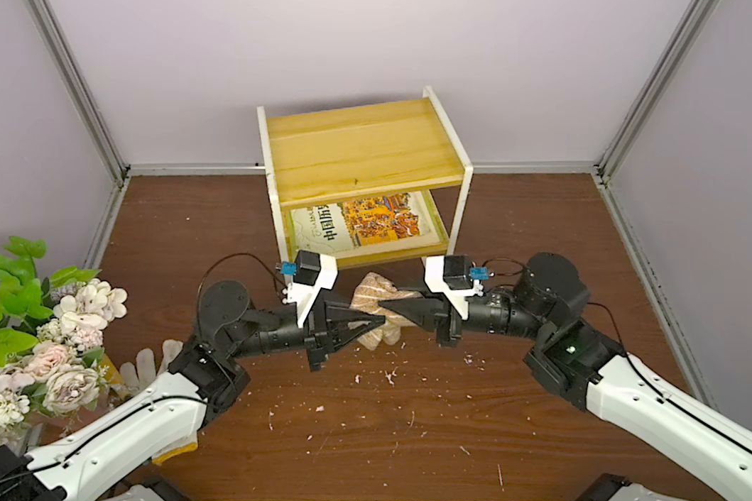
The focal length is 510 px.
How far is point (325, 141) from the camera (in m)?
0.826
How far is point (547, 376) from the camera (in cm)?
56.6
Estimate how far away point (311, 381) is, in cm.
90.9
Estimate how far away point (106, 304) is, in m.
0.693
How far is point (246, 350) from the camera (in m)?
0.636
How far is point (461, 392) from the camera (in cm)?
89.4
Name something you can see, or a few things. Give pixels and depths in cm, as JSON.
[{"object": "artificial flower bouquet", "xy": [43, 322], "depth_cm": 66.1}]
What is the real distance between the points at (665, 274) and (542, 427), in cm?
48.2
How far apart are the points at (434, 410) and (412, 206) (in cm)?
35.5
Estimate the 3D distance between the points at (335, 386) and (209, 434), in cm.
22.4
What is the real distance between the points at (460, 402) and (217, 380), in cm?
46.9
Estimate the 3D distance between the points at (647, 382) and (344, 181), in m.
0.440
